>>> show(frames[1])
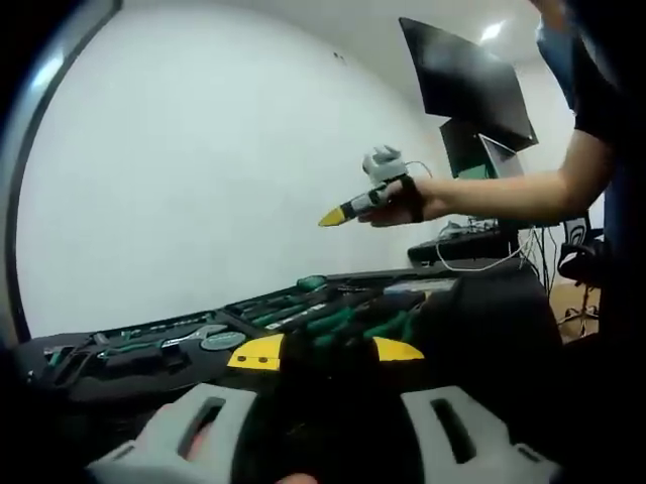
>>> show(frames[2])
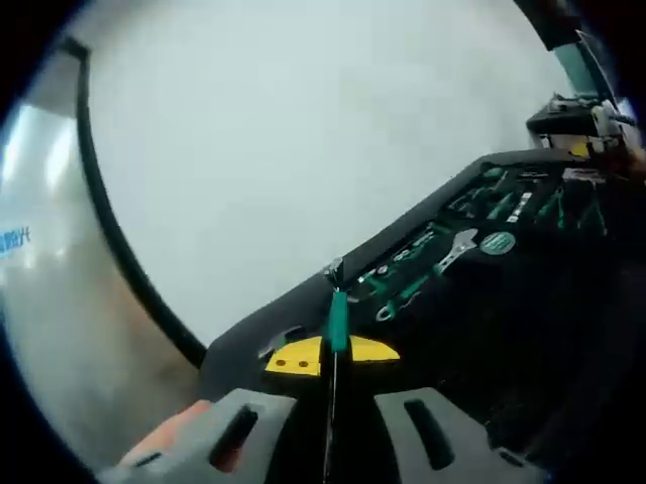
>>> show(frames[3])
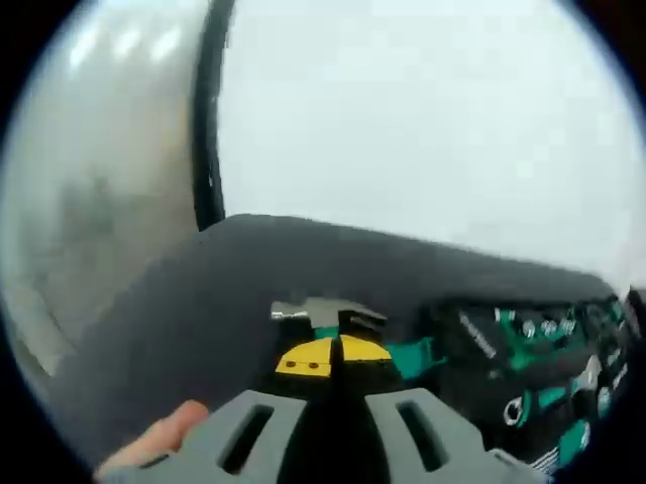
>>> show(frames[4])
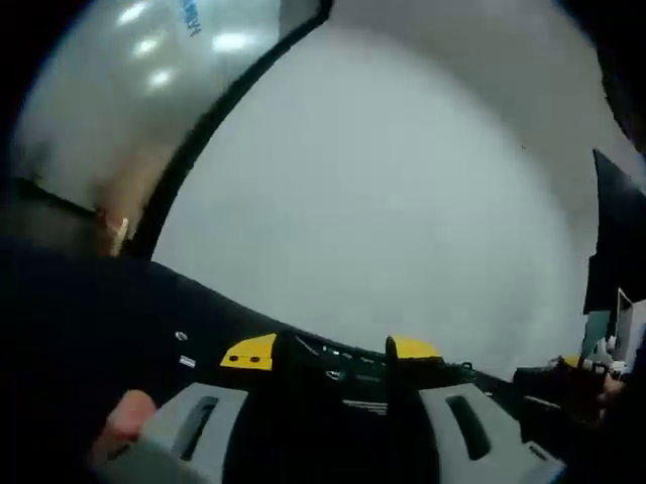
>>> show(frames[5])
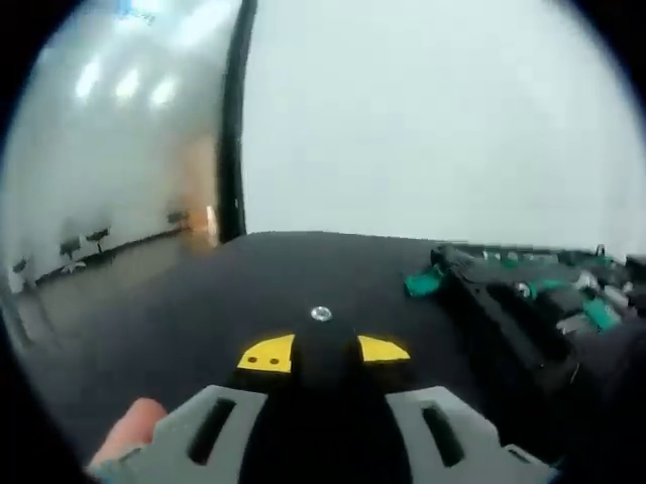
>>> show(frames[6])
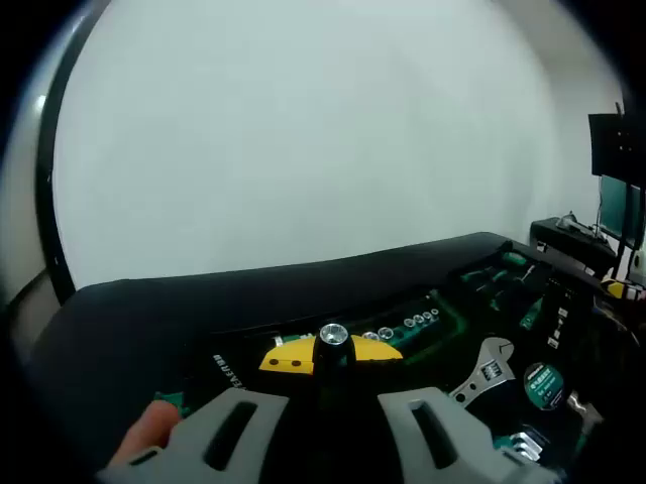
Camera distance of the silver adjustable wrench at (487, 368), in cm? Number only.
10.8

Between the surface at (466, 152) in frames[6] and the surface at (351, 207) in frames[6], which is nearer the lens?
surface at (351, 207) in frames[6]

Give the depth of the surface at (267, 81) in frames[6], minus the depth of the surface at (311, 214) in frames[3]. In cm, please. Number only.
-14.1

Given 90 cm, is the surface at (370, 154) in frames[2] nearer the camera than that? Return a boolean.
True

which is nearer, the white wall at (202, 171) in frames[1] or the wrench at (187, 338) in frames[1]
wrench

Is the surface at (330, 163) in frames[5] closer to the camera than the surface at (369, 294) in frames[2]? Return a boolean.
False

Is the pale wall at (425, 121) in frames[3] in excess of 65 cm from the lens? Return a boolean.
False

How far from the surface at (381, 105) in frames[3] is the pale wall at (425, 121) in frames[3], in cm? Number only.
7.7

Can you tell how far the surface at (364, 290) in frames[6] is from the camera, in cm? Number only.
24.8

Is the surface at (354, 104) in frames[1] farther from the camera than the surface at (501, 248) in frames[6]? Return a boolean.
True

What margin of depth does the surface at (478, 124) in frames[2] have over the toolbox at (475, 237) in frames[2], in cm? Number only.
37.1

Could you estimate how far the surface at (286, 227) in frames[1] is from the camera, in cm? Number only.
75.0

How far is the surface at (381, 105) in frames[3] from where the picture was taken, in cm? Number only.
28.7

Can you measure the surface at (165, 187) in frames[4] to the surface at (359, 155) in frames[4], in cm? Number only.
62.4

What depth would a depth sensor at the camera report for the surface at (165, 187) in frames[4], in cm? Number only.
47.4

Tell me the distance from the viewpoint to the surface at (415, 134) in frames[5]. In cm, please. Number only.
41.7

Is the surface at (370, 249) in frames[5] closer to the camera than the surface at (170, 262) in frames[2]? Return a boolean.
True

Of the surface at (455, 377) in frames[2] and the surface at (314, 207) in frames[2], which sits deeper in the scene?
surface at (314, 207) in frames[2]

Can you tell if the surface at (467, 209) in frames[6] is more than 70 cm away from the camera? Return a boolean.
False

